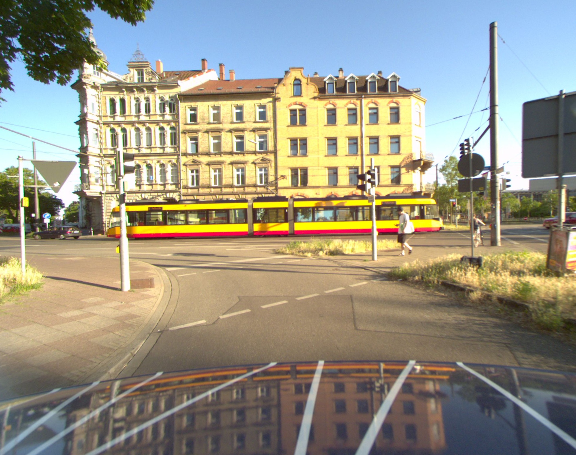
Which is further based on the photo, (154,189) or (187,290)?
(154,189)

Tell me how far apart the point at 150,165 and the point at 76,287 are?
28.8m

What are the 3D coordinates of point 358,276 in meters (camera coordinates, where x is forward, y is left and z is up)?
(7.23, -1.98, -1.36)

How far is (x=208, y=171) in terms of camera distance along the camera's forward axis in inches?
1257

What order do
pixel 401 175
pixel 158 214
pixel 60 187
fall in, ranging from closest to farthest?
pixel 60 187 < pixel 158 214 < pixel 401 175

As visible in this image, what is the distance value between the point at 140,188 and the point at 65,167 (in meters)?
29.1

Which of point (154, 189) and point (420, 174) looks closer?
point (420, 174)

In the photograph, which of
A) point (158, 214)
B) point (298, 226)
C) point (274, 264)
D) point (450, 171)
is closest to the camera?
point (274, 264)

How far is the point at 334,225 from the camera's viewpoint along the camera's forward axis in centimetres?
2214

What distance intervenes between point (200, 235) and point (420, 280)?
20764 millimetres

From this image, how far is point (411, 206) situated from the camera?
923 inches

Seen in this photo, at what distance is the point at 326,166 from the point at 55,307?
2704 cm

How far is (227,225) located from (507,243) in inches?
777

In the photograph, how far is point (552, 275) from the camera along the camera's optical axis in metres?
4.95

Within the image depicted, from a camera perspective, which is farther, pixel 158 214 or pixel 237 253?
pixel 158 214

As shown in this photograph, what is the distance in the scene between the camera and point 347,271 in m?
8.01

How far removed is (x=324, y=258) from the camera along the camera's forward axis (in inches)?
416

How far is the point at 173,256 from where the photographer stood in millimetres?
13641

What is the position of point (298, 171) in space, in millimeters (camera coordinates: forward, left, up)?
(30329, -1394, 6256)

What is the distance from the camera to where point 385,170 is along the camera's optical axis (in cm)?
2890

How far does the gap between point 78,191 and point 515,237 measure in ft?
137

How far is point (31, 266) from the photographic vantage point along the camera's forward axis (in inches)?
443

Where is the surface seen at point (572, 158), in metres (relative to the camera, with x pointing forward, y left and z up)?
(4.61, -5.60, 1.36)
